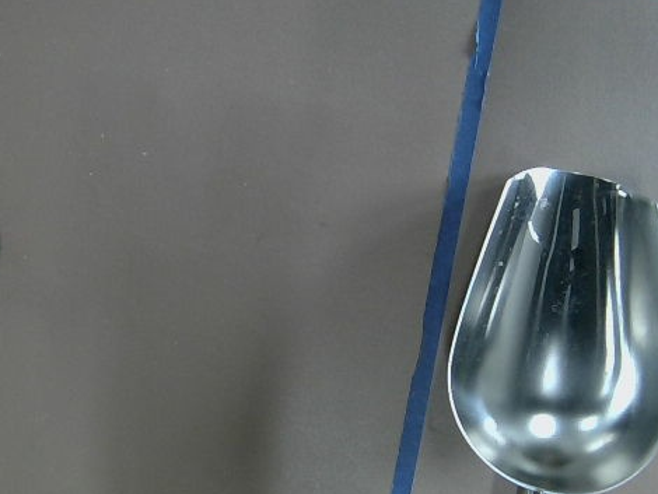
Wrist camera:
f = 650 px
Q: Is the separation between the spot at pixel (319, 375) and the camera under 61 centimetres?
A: Yes
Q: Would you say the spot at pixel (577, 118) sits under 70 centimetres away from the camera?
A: Yes
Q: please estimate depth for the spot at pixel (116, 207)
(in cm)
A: About 32.8 centimetres
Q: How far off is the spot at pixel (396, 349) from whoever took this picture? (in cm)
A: About 32.8 centimetres
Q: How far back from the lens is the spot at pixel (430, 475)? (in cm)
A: About 32.9 centimetres
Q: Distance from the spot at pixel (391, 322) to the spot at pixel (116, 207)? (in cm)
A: About 15.2 centimetres
